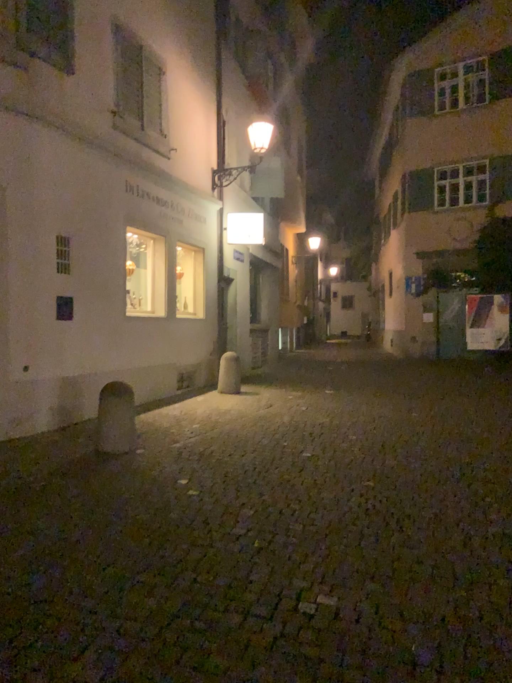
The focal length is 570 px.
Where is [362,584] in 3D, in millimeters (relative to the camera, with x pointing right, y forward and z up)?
(589, 3105, -1368)

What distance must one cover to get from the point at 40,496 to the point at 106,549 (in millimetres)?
1071

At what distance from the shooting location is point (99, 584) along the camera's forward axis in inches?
119

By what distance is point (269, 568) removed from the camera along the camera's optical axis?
3.27m

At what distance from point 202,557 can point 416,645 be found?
132 centimetres

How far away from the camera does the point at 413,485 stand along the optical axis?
15.6 feet

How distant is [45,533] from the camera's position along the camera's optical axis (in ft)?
11.9

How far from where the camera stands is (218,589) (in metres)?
3.01

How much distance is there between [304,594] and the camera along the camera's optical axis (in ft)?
9.76

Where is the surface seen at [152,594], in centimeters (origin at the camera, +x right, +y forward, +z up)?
(-53, 294, -135)

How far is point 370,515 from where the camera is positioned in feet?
13.5

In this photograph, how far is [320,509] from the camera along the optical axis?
4.22 meters

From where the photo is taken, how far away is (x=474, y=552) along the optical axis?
3537 millimetres

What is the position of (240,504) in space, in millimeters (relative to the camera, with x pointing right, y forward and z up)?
(-113, 4281, -1283)
